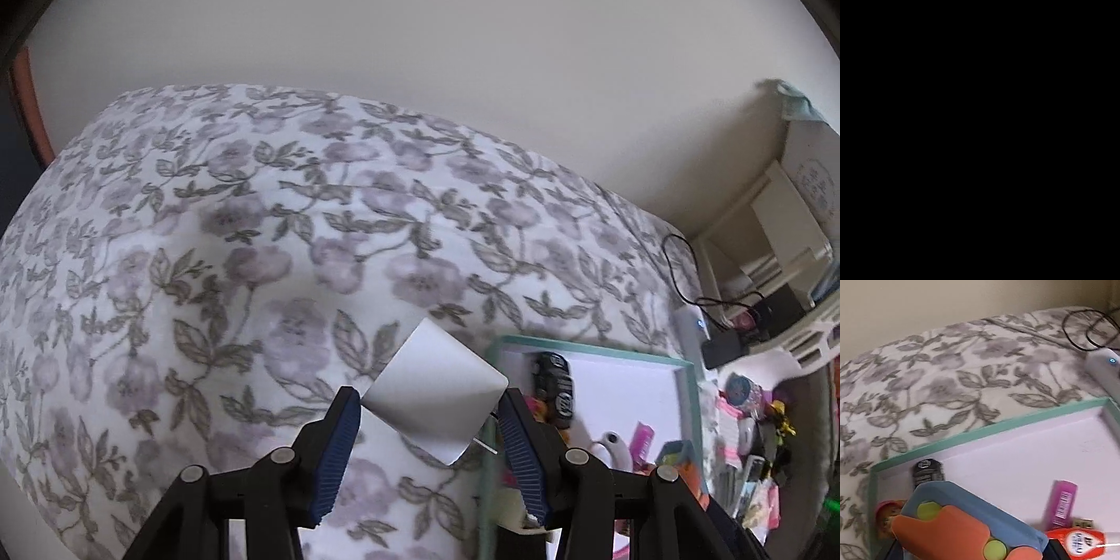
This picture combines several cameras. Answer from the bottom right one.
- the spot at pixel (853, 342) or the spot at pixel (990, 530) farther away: The spot at pixel (853, 342)
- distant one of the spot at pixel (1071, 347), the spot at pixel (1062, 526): The spot at pixel (1071, 347)
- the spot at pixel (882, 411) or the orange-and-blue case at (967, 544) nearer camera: The orange-and-blue case at (967, 544)
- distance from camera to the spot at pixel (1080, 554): 15.5 cm
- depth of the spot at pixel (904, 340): 48.7 cm
